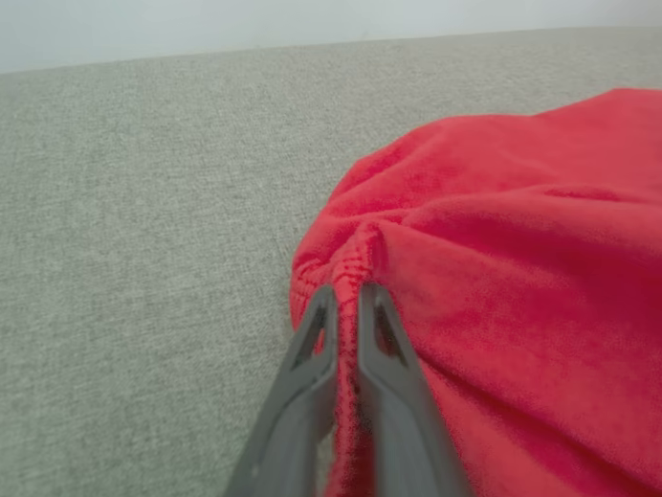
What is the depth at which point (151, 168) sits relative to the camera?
18.6 cm

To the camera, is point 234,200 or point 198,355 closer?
point 198,355

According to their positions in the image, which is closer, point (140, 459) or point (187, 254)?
point (140, 459)

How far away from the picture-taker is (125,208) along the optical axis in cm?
16.8

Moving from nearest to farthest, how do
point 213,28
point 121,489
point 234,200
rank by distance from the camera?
point 121,489 → point 234,200 → point 213,28

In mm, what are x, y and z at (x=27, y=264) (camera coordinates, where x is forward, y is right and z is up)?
(147, -97, -5)

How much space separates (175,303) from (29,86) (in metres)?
0.177

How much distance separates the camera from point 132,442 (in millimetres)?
111

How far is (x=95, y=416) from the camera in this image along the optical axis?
11.4 cm

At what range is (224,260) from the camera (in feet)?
0.500

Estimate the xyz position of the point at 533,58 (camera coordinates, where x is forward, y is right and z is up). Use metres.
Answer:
(0.300, 0.131, 0.122)

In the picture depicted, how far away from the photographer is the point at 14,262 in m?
0.147

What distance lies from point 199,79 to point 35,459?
20.2 cm

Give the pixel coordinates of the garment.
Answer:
[639, 304]

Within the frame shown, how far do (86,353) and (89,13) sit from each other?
366 millimetres

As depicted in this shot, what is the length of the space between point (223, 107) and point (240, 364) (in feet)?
0.466

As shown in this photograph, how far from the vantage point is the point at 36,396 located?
0.383 feet

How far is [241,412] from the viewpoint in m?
0.117
